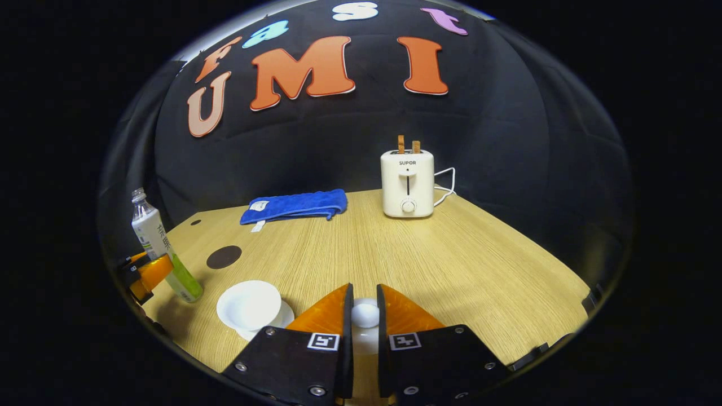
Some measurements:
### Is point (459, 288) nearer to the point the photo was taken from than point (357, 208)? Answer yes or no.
Yes

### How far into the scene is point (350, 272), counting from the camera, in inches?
10.2

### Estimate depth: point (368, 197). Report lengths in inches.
24.4

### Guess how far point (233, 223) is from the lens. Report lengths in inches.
19.9

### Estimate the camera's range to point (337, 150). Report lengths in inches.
23.0

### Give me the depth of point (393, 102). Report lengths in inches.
19.3

